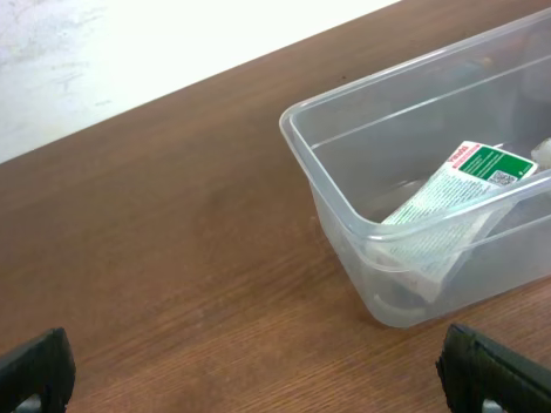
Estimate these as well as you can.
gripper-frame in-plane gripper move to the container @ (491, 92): 7 inches to the right; 1 inch up
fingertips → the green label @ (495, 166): 9 inches
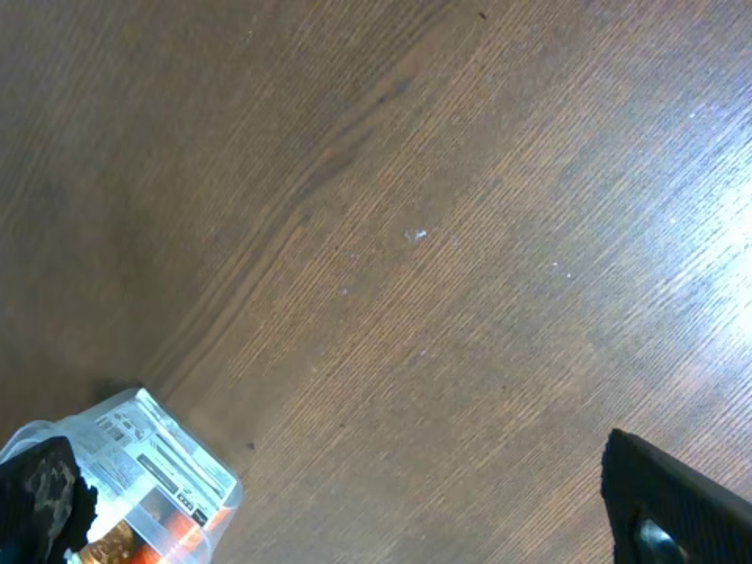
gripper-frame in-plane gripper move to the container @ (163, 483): 4 inches to the left; 6 inches down
